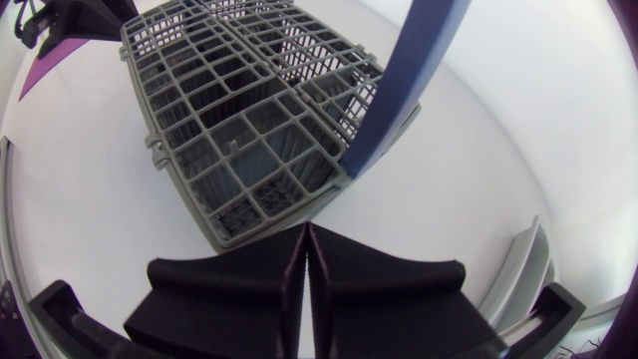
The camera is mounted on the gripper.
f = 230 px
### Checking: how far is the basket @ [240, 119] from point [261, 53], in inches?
approx. 2.2 inches

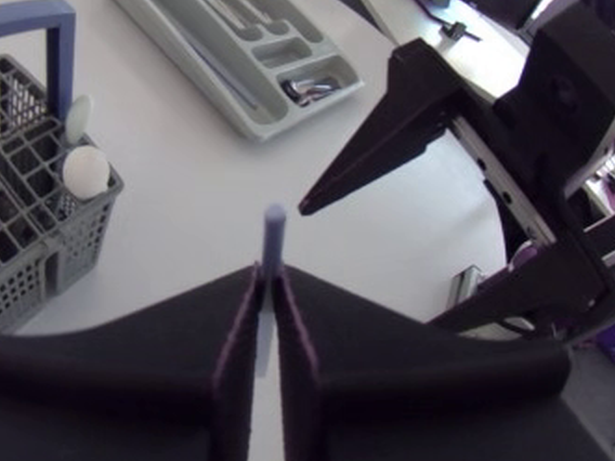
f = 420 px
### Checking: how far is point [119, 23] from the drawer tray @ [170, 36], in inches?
approx. 4.0 inches

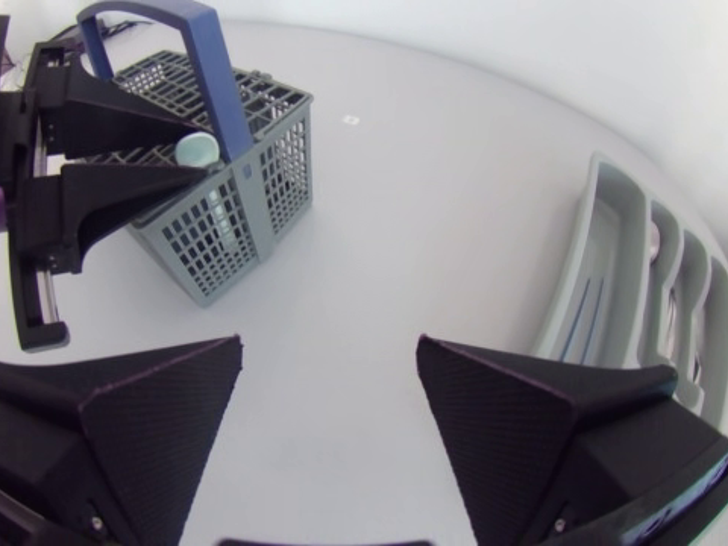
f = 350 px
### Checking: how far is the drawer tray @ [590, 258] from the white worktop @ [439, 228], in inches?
approx. 7.0 inches

